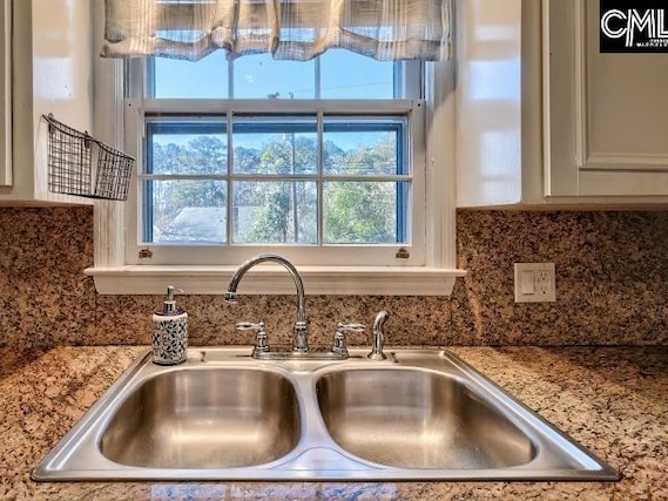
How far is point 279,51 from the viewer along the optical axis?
1.25 metres

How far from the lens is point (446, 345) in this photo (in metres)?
1.32

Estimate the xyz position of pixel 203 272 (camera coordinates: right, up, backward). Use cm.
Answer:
(-36, -6, -127)

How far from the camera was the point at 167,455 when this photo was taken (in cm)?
103

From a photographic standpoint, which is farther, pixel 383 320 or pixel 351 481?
pixel 383 320

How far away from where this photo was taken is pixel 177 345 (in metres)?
1.14

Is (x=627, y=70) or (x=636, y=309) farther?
(x=636, y=309)

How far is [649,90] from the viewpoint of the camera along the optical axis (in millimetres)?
953

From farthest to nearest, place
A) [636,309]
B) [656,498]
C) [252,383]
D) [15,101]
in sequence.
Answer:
[636,309] > [252,383] > [15,101] > [656,498]

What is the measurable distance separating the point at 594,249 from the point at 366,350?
71 centimetres

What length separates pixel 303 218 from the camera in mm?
1420

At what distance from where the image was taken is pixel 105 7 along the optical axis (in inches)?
48.2

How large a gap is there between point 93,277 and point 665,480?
1299 mm

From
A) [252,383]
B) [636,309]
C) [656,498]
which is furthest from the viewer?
[636,309]

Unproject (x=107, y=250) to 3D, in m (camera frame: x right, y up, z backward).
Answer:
(-0.63, 0.00, -1.28)

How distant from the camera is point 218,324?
4.25ft

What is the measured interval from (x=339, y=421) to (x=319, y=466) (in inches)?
19.0

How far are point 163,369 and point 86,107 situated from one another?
73 centimetres

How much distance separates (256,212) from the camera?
141cm

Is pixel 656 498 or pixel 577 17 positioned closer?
pixel 656 498

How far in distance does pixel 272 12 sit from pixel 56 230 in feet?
2.75

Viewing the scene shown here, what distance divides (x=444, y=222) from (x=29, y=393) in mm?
1084

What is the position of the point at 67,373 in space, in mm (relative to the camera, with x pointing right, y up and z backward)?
(-617, -285, -1052)
